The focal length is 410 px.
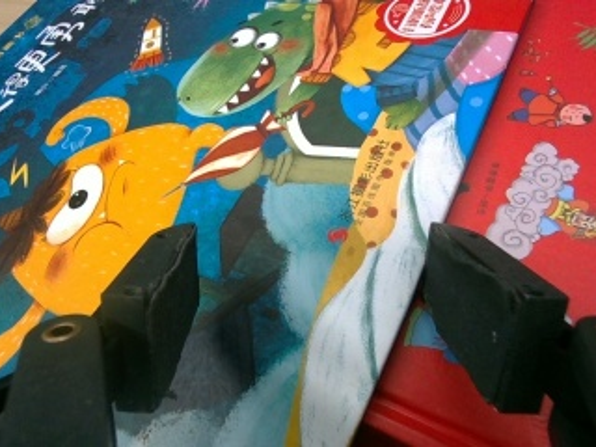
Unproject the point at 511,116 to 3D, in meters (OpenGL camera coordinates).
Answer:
(0.068, 0.034, -0.133)

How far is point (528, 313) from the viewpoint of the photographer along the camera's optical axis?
6.5 centimetres

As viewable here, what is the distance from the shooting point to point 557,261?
0.350 feet

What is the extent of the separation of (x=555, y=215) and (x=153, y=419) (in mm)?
117

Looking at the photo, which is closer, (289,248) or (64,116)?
(289,248)

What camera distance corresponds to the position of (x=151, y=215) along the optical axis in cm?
13.7

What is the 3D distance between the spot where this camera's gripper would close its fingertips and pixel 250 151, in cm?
4.6

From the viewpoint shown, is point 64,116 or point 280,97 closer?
point 280,97

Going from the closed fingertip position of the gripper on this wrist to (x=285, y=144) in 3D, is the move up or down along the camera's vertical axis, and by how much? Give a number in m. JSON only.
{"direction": "up", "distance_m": 0.034}

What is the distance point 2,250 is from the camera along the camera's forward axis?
0.15 metres

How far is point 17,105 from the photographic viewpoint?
0.21 meters

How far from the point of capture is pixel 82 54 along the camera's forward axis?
0.21 meters

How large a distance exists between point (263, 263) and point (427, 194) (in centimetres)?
4.5

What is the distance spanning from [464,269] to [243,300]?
5.2 cm

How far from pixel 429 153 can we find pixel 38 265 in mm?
136

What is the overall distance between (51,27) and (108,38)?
6.0 centimetres

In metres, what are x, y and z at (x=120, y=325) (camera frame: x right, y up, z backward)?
(-0.030, -0.017, -0.066)

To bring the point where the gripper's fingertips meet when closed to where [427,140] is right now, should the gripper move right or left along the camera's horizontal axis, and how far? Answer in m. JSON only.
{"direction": "right", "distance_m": 0.033}

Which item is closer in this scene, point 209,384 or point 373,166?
point 209,384

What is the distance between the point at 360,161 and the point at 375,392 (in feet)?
0.20

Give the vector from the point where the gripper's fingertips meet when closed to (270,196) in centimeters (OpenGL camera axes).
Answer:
(-1.0, 1.6, -0.9)

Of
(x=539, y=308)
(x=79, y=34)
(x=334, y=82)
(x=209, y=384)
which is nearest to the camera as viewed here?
(x=539, y=308)

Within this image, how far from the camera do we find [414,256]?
0.10 meters

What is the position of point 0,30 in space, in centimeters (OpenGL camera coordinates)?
(-26.3, 17.1, -34.0)

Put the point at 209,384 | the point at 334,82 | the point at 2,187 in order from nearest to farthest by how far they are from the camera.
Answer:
the point at 209,384 < the point at 334,82 < the point at 2,187

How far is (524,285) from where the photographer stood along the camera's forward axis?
0.07m

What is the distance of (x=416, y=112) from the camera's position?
0.12 m
